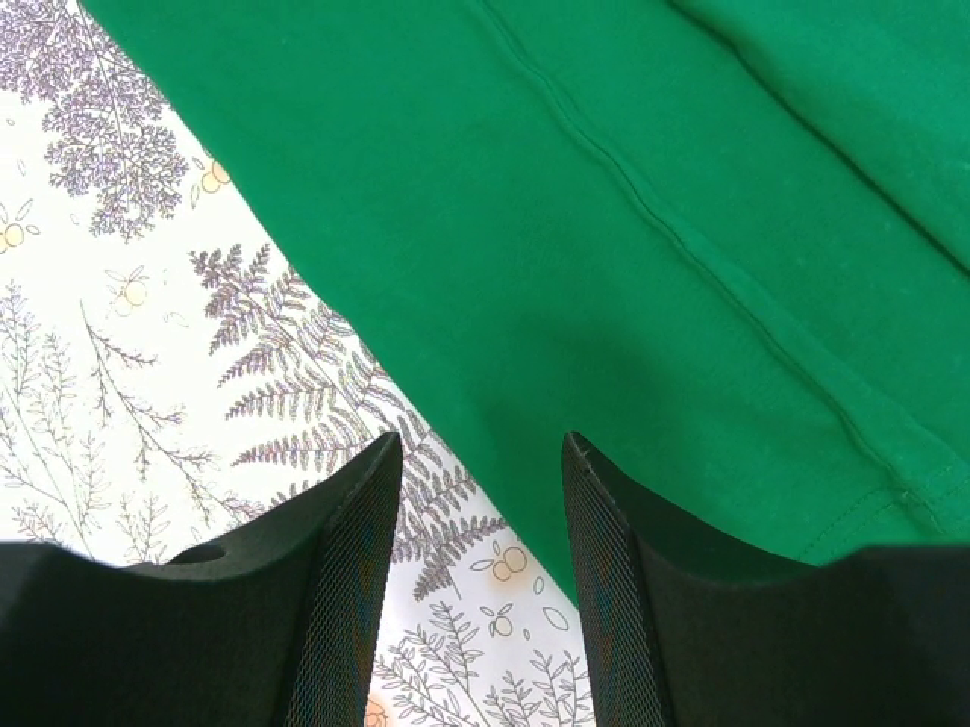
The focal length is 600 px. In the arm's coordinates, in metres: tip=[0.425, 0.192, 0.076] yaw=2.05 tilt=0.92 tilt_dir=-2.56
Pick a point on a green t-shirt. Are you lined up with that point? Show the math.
Green t-shirt: at (644, 235)
Where the gripper would land if it went straight down: (504, 431)
Error right in the picture ≈ 0.047 m
Error up in the picture ≈ 0.066 m
Picture right, in the arm's axes = (cos(yaw), sin(yaw)) = (cos(2.05), sin(2.05)) = (-0.461, 0.887)
Picture up, in the arm's axes = (-sin(yaw), cos(yaw)) = (-0.887, -0.461)
Move = error right × picture right + error up × picture up = 0.047 × (-0.461, 0.887) + 0.066 × (-0.887, -0.461) = (-0.080, 0.011) m
Goal = tip + move = (0.425, 0.192) + (-0.080, 0.011) = (0.345, 0.203) m
Distance to move = √((-0.080)² + 0.011²) = 0.081 m
Lined up (within 0.02 m)? 0.081 ≥ 0.02, so no
